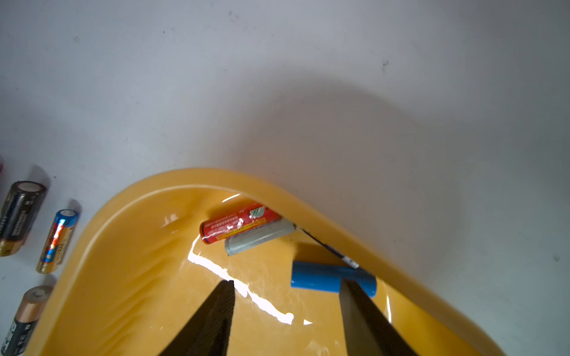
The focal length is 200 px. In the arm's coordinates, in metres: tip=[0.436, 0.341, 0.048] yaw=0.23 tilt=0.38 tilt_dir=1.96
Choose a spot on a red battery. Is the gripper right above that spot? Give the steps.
Red battery: pixel (238, 223)
Going straight down, the gripper lands at: (288, 259)
Error right in the picture ≈ -0.029 m
Error up in the picture ≈ 0.023 m
Picture right, in the arm's axes = (cos(yaw), sin(yaw)) = (cos(0.23), sin(0.23)) = (0.974, 0.228)
Picture up, in the arm's axes = (-sin(yaw), cos(yaw)) = (-0.228, 0.974)
Move = error right · picture right + error up · picture up = -0.029 · (0.974, 0.228) + 0.023 · (-0.228, 0.974) = (-0.033, 0.016) m
Target = tip + move = (0.436, 0.341) + (-0.033, 0.016) = (0.403, 0.357) m
Length of the move = √((-0.033)² + 0.016²) = 0.037 m
Lined up (within 0.02 m)? 0.037 ≥ 0.02, so no
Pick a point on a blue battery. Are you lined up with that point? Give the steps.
Blue battery: pixel (314, 275)
Going straight down, the gripper lands at: (288, 259)
Error right in the picture ≈ 0.015 m
Error up in the picture ≈ -0.005 m
Picture right, in the arm's axes = (cos(yaw), sin(yaw)) = (cos(0.23), sin(0.23)) = (0.974, 0.228)
Picture up, in the arm's axes = (-sin(yaw), cos(yaw)) = (-0.228, 0.974)
Move = error right · picture right + error up · picture up = 0.015 · (0.974, 0.228) + (-0.005) · (-0.228, 0.974) = (0.016, -0.001) m
Target = tip + move = (0.436, 0.341) + (0.016, -0.001) = (0.452, 0.340) m
Length of the move = √(0.016² + (-0.001)²) = 0.016 m
Lined up (within 0.02 m)? 0.016 < 0.02, so yes
